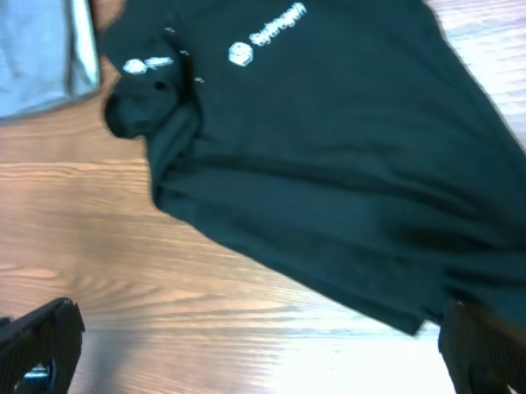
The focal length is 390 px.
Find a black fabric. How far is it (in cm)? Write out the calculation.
Position in the image: (339, 161)
Endpoints: (329, 297), (450, 51)
Span in pixels = √((450 - 329)² + (297 - 51)²) = 274 px
Real span ≈ 26.4 cm
Depth = focal length · real span / span in pixels = 390 · 26.4 / 274 = 37.6 cm
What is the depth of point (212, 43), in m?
0.441
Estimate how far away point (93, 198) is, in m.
0.533
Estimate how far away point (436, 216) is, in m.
0.359
